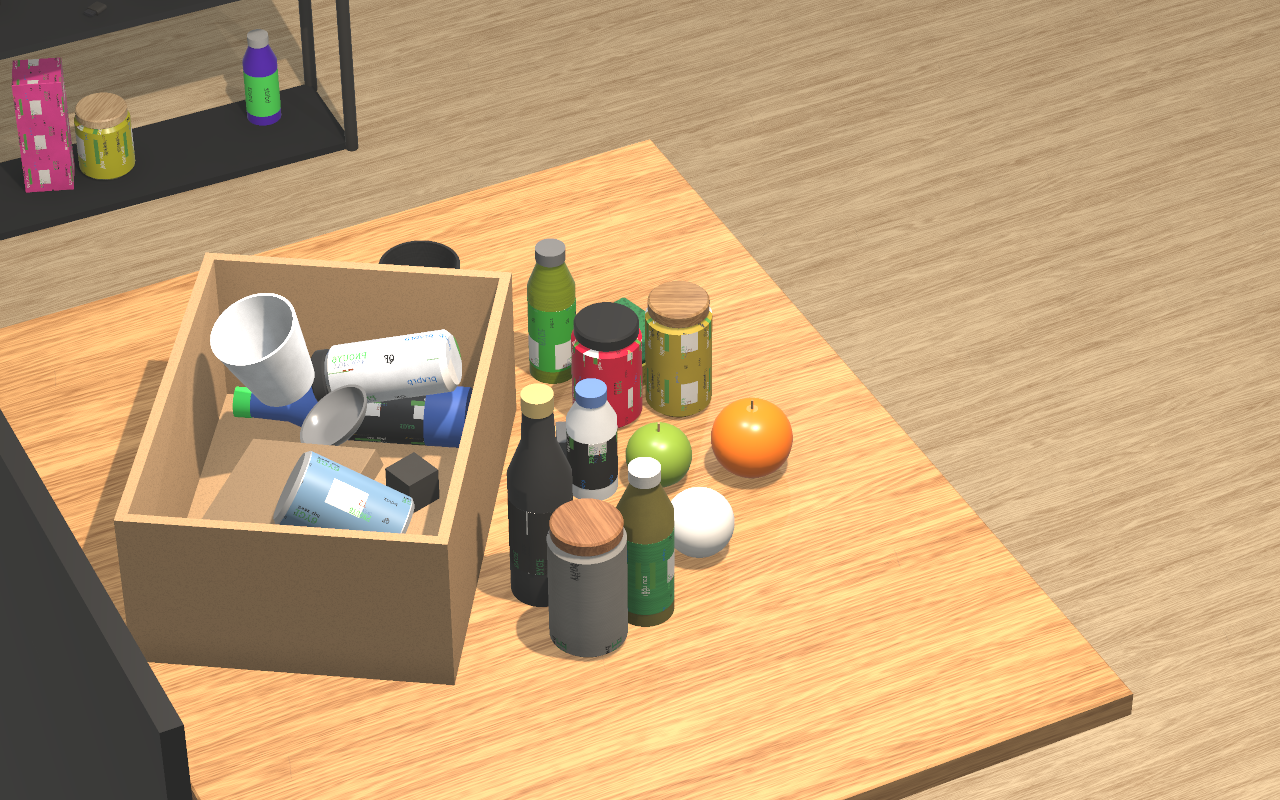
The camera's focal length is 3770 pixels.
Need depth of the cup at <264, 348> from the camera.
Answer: 362 cm.
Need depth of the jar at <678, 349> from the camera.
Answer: 367 cm.
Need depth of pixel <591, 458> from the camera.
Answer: 360 cm.
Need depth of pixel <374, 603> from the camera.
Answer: 338 cm.
